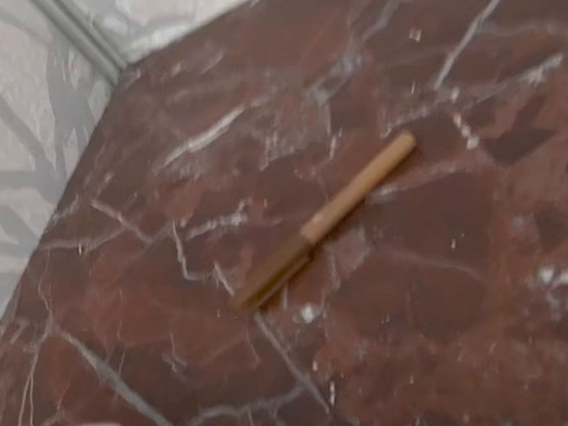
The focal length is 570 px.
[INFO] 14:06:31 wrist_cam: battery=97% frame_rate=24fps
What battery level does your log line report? The battery level is 97%.
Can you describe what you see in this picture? A brown pen with a clip lies diagonally on a dark reddish-brown marbled surface with pale veins, with a light patterned area at the upper left.
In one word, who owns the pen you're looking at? Unknown
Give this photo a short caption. Brown pen on marbled surface
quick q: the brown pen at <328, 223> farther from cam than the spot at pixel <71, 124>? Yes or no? no
